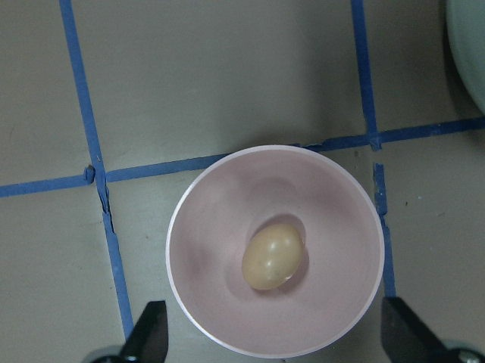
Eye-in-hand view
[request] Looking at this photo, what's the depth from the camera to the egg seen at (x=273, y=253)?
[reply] 27.0 cm
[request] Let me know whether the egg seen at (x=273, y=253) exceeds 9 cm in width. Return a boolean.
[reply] false
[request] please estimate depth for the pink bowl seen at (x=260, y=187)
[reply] 29.2 cm
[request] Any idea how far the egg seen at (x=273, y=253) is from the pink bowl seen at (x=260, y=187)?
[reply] 5.6 cm
